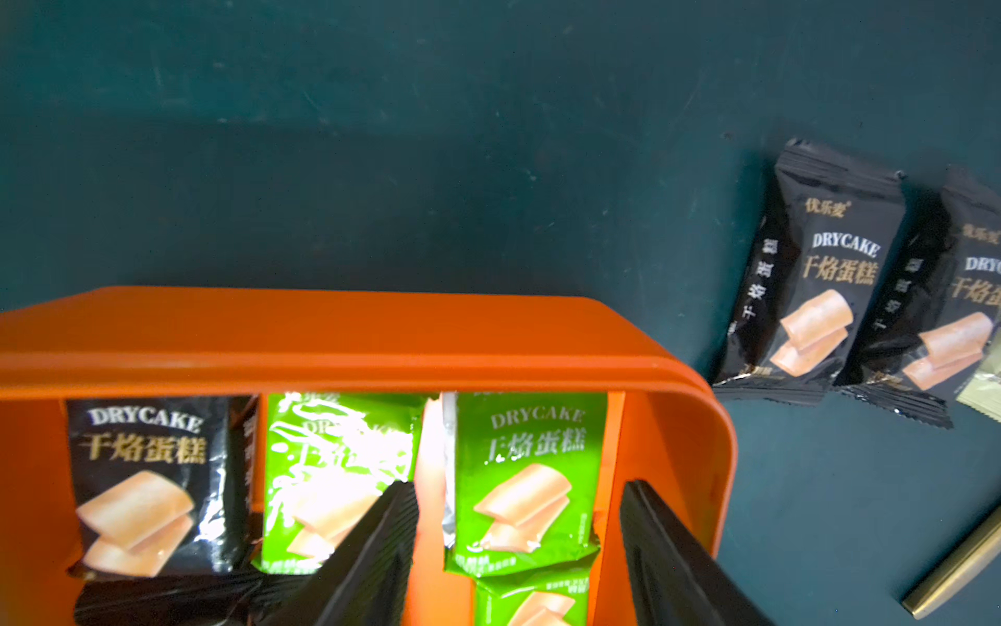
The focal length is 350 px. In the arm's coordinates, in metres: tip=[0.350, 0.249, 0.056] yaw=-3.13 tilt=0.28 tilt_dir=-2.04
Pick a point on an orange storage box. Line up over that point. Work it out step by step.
Orange storage box: at (112, 342)
Where the gripper would land: (512, 459)
Offset right in the image ≈ -0.082 m
Offset up in the image ≈ 0.049 m
Image right, in the arm's axes = (cos(yaw), sin(yaw)) = (cos(-3.13), sin(-3.13)) = (-1.000, -0.012)
Image up, in the arm's axes = (-sin(yaw), cos(yaw)) = (0.012, -1.000)
Move = offset right × image right + offset up × image up = -0.082 × (-1.000, -0.012) + 0.049 × (0.012, -1.000) = (0.083, -0.048) m
Goal = tip + move = (0.350, 0.249) + (0.083, -0.048) = (0.433, 0.201) m
Length of the move = √(0.083² + (-0.048)²) = 0.096 m
Lined up already (within 0.02 m)? 0.096 ≥ 0.02, so no
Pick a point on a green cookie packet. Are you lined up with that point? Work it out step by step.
Green cookie packet: at (540, 596)
Where the gripper would land: (512, 459)
Offset right in the image ≈ 0.011 m
Offset up in the image ≈ -0.059 m
Image right, in the arm's axes = (cos(yaw), sin(yaw)) = (cos(-3.13), sin(-3.13)) = (-1.000, -0.012)
Image up, in the arm's axes = (-sin(yaw), cos(yaw)) = (0.012, -1.000)
Move = offset right × image right + offset up × image up = 0.011 × (-1.000, -0.012) + (-0.059) × (0.012, -1.000) = (-0.012, 0.059) m
Goal = tip + move = (0.350, 0.249) + (-0.012, 0.059) = (0.338, 0.308) m
Length of the move = √((-0.012)² + 0.059²) = 0.060 m
Lined up (within 0.02 m)? 0.060 ≥ 0.02, so no
